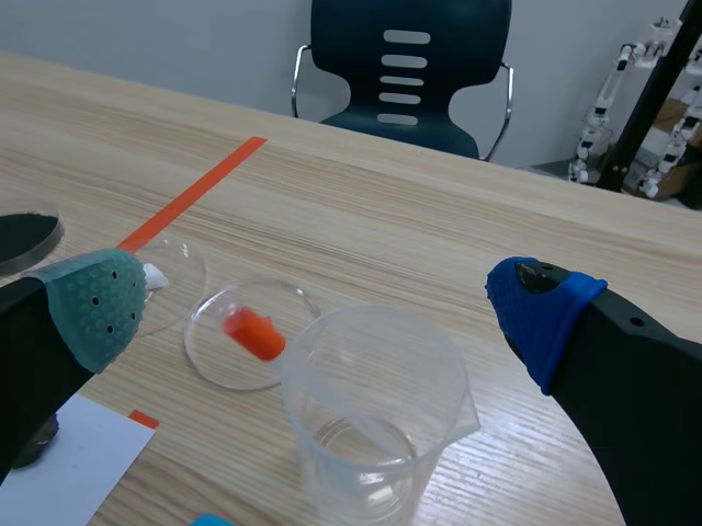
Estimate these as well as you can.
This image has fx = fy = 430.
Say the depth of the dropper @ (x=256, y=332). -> 14.9 cm.
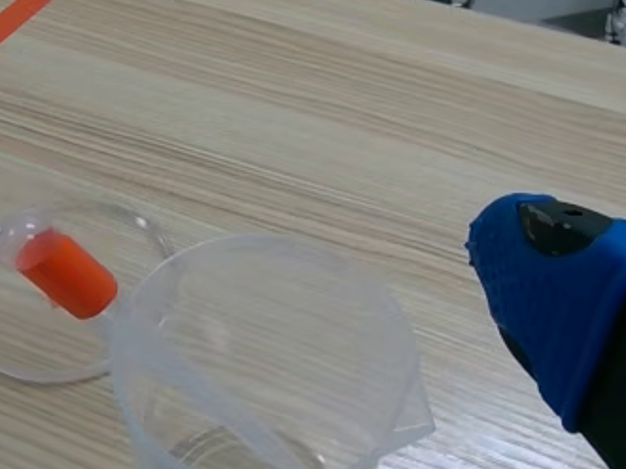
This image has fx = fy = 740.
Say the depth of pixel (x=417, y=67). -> 44.2 cm.
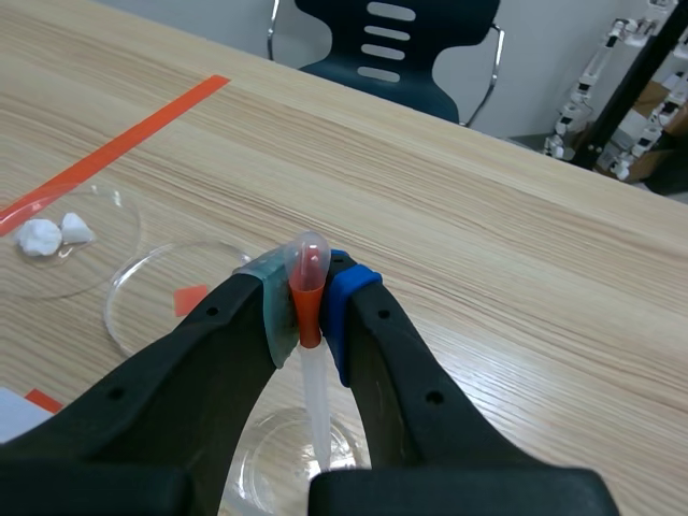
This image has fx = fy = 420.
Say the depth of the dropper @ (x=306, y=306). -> 11.1 cm.
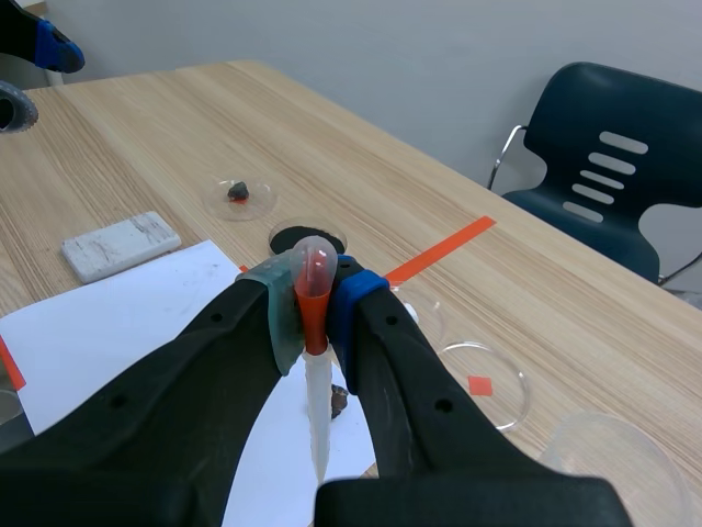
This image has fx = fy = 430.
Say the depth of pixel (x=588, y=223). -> 116.1 cm.
